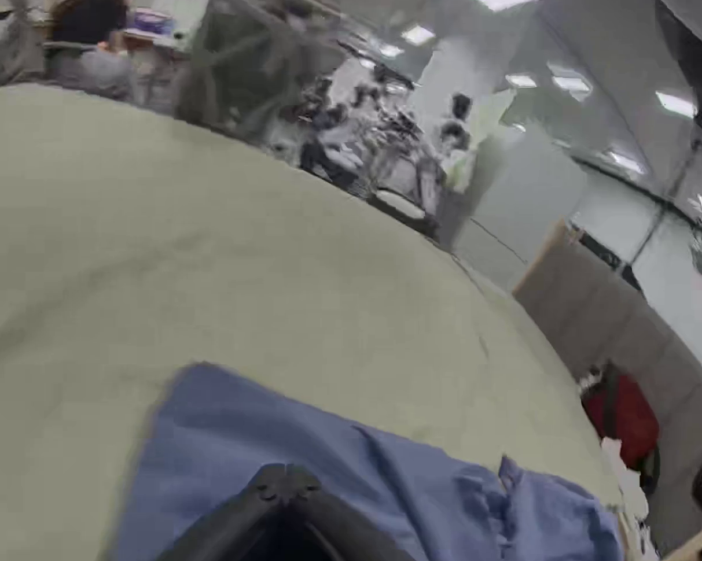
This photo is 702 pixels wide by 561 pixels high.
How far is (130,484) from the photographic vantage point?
0.351 feet

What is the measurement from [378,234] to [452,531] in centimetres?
64.7

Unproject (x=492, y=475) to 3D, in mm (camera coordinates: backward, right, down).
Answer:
(-261, 143, 175)

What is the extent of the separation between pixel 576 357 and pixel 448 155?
237.5cm

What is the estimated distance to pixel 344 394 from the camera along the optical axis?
0.825 feet

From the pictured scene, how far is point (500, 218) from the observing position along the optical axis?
3.164 meters

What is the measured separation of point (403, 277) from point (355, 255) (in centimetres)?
10.0

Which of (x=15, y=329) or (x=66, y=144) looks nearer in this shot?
(x=15, y=329)

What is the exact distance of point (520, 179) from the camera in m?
2.981

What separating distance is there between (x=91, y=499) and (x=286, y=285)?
0.271 meters

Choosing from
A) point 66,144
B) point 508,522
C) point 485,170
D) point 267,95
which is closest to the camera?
point 508,522

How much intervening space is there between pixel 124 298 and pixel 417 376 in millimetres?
288

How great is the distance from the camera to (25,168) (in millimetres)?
256

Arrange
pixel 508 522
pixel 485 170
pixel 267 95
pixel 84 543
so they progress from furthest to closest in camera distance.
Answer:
pixel 485 170, pixel 267 95, pixel 508 522, pixel 84 543

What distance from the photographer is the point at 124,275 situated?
21.8 cm

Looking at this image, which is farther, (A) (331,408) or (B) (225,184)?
(B) (225,184)

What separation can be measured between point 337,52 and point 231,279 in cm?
102.8

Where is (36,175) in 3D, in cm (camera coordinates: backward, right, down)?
(-25.8, -35.9, -14.6)

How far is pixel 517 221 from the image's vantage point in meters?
3.164

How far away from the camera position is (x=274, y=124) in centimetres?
123.3

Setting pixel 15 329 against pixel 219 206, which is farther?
pixel 219 206

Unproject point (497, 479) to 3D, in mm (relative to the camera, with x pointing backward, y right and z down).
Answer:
(-265, 153, 184)

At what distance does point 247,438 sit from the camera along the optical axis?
0.532ft
